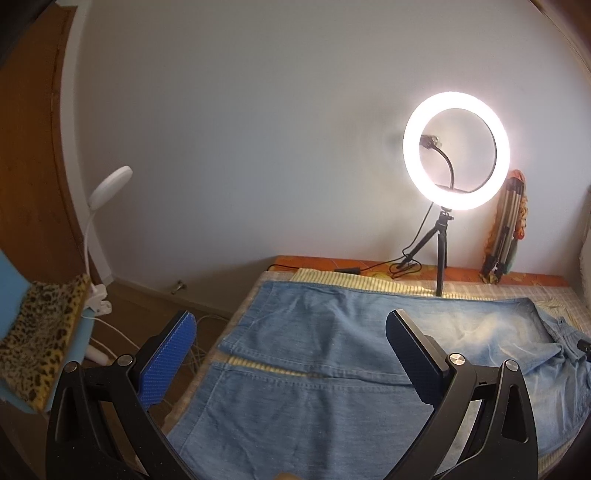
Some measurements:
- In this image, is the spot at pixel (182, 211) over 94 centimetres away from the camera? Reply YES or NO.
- NO.
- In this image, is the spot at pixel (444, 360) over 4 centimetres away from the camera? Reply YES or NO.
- YES.
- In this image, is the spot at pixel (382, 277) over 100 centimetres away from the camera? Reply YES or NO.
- NO.
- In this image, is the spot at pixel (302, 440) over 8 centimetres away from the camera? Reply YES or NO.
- YES.
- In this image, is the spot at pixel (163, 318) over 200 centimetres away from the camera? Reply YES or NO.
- NO.
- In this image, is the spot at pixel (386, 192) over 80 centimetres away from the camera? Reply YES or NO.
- NO.
